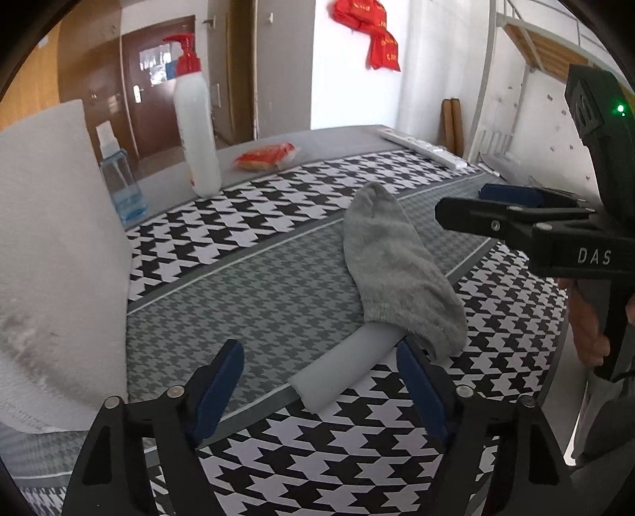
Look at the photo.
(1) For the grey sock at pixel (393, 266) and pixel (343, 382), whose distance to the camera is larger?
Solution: the grey sock at pixel (393, 266)
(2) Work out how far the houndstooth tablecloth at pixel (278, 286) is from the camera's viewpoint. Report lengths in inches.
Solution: 6.7 inches
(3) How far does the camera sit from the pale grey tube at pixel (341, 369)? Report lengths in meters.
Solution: 0.123 meters
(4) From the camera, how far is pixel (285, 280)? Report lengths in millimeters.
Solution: 174 millimeters
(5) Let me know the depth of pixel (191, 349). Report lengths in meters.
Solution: 0.133 meters
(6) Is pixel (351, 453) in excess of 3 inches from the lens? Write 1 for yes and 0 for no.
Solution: 1
